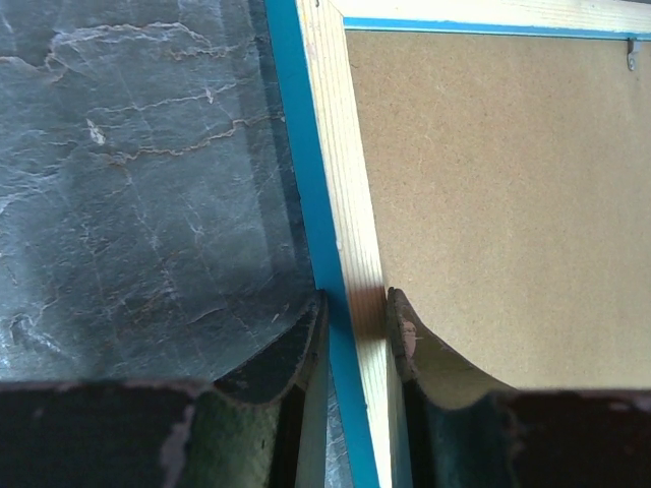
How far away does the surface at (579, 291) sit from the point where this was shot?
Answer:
22 cm
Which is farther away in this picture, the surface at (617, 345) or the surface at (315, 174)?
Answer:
The surface at (617, 345)
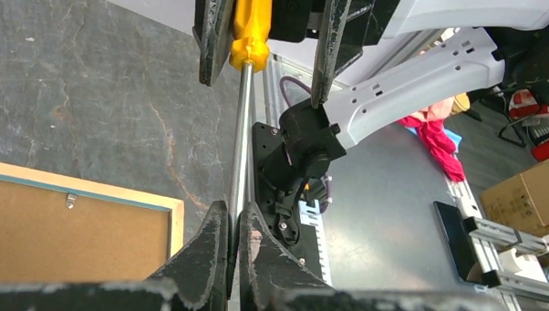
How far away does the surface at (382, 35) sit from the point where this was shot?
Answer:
34 cm
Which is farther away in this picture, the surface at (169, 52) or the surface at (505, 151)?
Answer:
The surface at (505, 151)
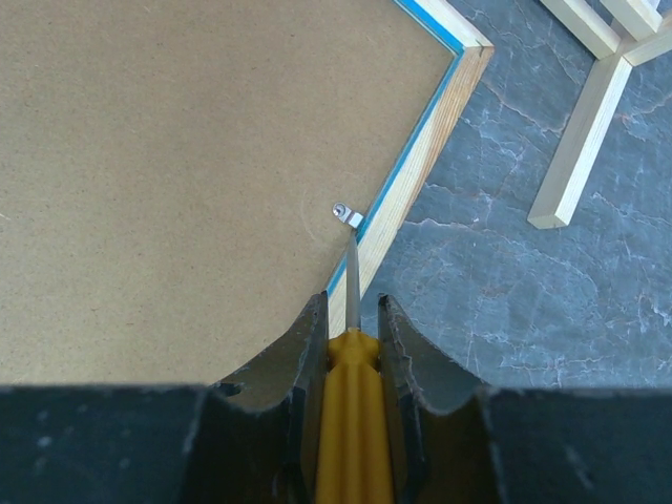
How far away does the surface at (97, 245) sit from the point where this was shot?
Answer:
19 cm
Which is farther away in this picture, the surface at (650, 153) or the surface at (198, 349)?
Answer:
The surface at (650, 153)
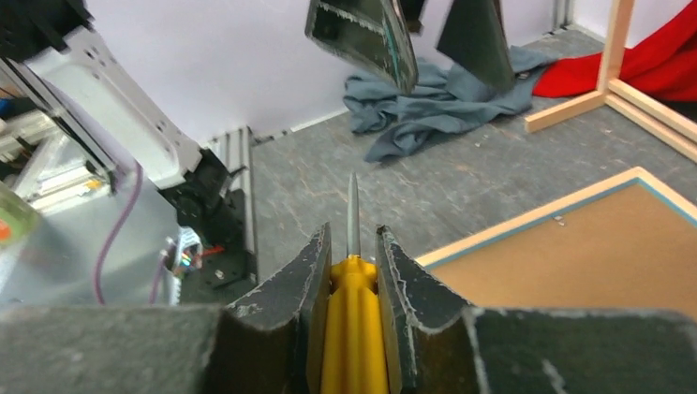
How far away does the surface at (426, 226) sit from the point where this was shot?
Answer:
55 cm
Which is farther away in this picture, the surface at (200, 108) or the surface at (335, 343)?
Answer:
The surface at (200, 108)
